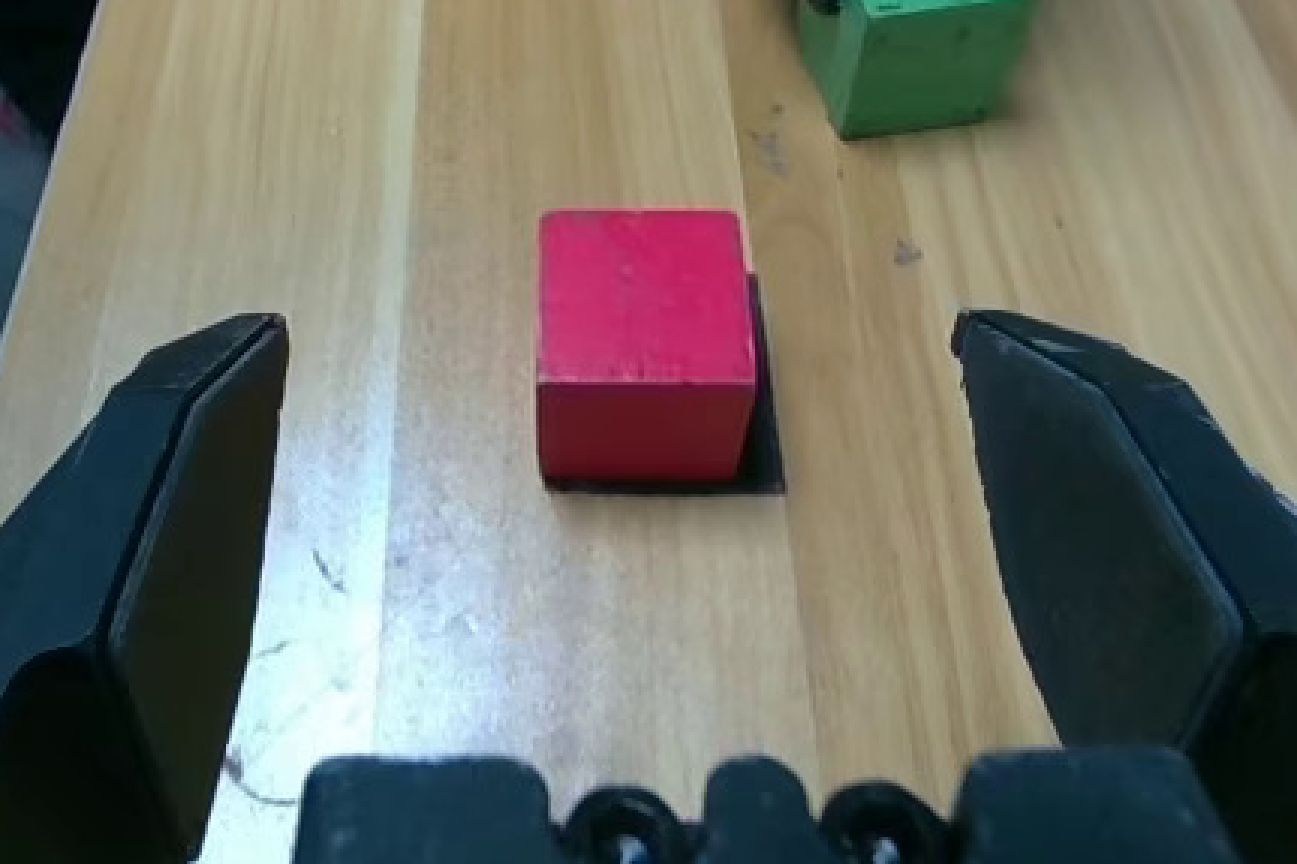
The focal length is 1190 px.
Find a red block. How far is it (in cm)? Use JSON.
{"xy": [645, 347], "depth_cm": 21.3}
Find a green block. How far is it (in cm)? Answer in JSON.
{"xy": [919, 52], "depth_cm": 27.3}
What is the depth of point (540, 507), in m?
0.238
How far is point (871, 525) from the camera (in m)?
0.233
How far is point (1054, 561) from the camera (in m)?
0.099
